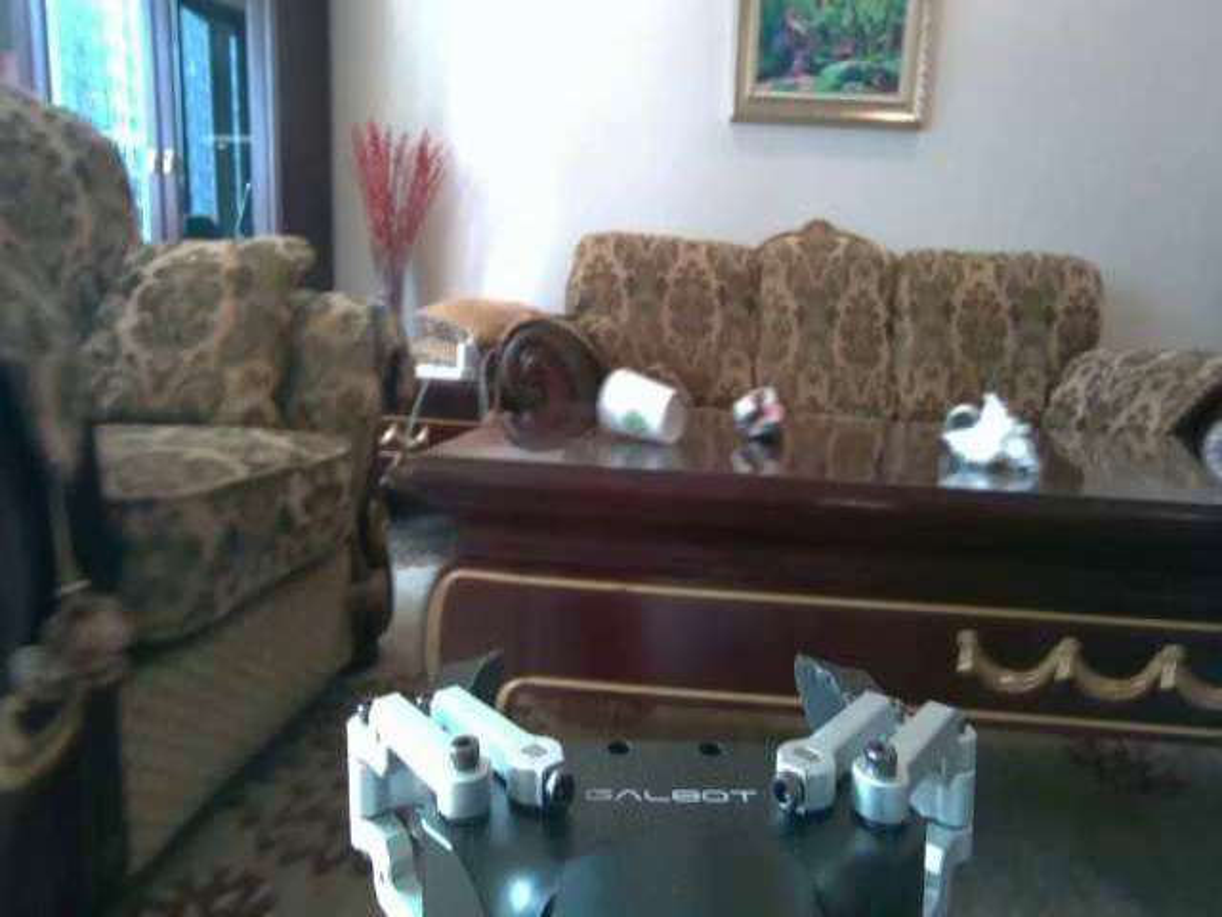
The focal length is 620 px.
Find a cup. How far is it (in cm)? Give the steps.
Pixel: (642, 409)
Edges: (600, 396), (686, 418)
Apparent size = √((686 − 600)² + (418 − 396)²) = 89 px
Actual size ≈ 11.7 cm
Depth = focal length × actual size / apparent size = 620 × 11.7 / 89 = 81.5 cm
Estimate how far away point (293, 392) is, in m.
1.357
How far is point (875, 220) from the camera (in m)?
2.648
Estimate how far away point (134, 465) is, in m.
0.879
